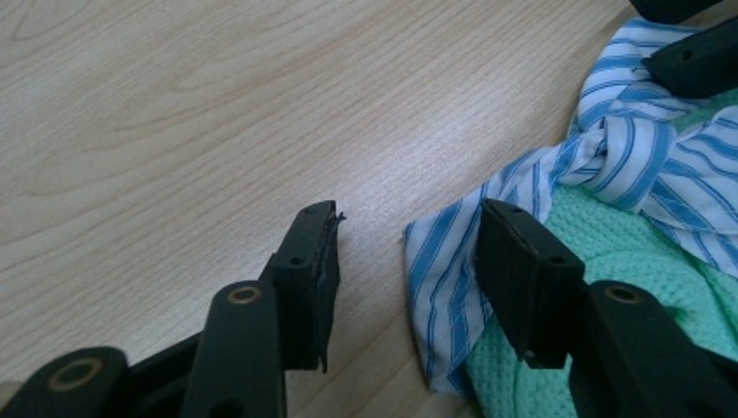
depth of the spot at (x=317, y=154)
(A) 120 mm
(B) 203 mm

A

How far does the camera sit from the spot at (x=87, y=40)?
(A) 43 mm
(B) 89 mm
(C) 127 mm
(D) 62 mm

C

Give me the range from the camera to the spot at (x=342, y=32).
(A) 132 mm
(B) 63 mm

A

